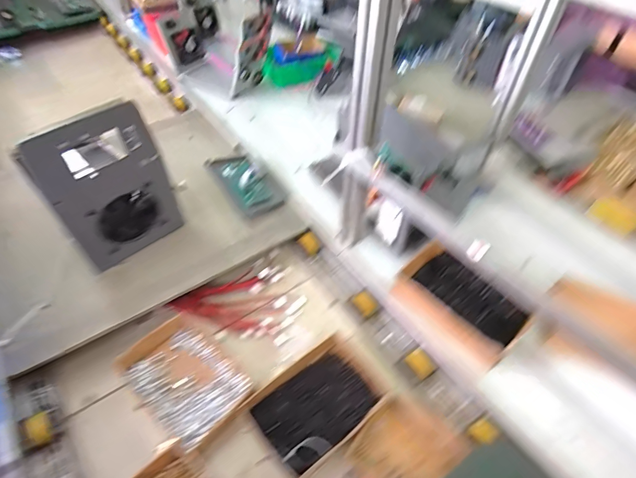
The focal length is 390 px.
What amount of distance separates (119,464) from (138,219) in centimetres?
45.2

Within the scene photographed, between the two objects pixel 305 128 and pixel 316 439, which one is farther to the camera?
pixel 305 128

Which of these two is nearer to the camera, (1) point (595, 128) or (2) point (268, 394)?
(2) point (268, 394)

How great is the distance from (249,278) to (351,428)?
1.246ft

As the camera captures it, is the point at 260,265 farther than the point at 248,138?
No

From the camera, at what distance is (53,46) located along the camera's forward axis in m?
1.591

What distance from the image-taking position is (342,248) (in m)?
0.827

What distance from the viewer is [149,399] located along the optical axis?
67.9 cm

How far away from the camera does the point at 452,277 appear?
29.78 inches

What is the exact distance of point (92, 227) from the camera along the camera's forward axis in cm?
70.8

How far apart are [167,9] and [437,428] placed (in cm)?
152.6

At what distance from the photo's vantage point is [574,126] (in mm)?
1059

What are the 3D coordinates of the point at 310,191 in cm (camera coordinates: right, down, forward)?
(-1.7, -11.6, 94.6)

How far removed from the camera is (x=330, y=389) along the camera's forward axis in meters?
0.693

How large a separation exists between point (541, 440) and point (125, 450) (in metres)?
0.708

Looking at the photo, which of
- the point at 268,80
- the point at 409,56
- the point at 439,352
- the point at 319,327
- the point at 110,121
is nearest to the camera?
the point at 110,121

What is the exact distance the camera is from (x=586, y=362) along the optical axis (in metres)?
0.707

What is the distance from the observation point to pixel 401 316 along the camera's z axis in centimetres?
75.1

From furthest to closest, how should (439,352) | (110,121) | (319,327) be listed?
(319,327)
(439,352)
(110,121)

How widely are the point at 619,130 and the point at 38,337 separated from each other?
1.654 metres

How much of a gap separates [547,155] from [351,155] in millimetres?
637

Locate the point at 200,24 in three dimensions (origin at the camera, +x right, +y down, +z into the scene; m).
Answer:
(-0.430, -0.785, 1.424)

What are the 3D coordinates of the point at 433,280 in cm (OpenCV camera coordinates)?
(22.1, 7.9, 74.6)
